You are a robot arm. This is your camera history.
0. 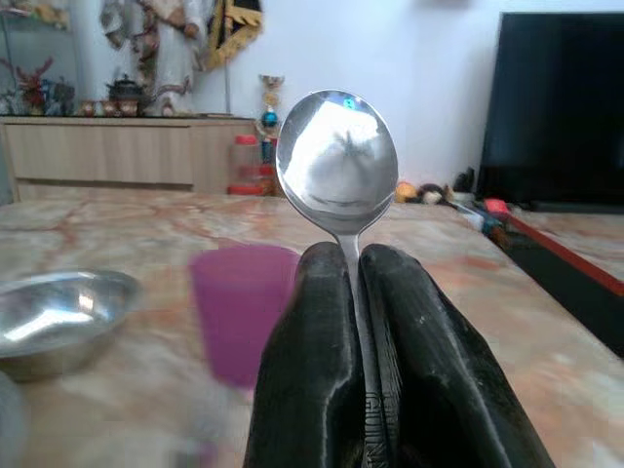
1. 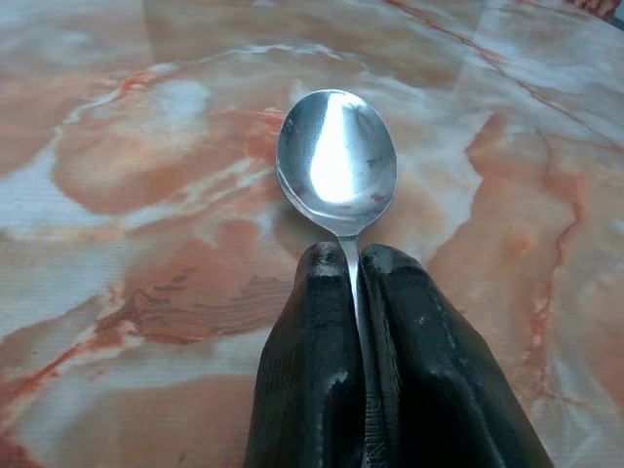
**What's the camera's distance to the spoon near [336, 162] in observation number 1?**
Around 13.7 cm

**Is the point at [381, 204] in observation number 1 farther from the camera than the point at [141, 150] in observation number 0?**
No

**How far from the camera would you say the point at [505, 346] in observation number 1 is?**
Around 11.3 cm

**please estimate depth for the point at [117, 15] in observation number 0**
Around 126.6 cm

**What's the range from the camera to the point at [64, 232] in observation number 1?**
Around 12.4 cm

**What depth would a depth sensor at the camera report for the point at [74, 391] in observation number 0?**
Around 25.6 cm

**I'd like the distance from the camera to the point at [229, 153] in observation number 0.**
Around 126.4 cm

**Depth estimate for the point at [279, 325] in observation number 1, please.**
Around 8.0 cm

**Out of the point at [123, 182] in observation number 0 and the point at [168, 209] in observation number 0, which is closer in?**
The point at [168, 209] in observation number 0

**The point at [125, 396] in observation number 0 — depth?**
Around 25.3 cm

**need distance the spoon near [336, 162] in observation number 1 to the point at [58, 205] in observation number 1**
Around 9.6 cm

